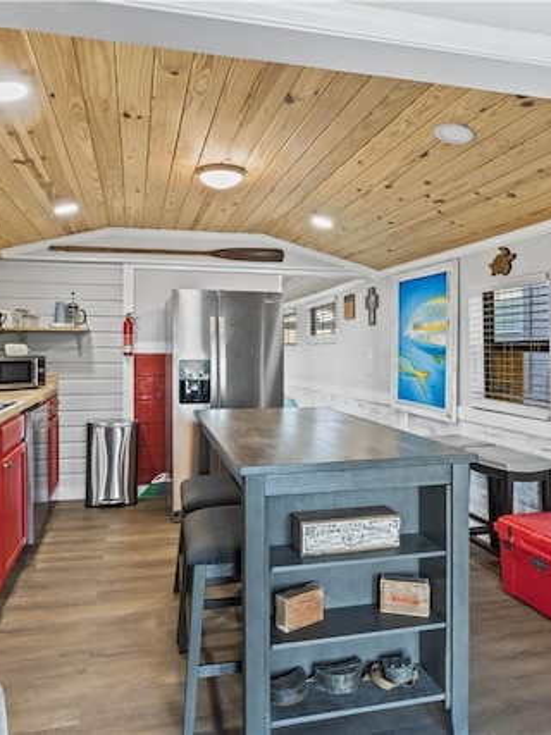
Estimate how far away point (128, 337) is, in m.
5.10
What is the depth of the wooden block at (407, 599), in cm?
202.1
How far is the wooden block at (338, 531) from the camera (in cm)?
191.9
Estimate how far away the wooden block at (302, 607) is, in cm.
192.6
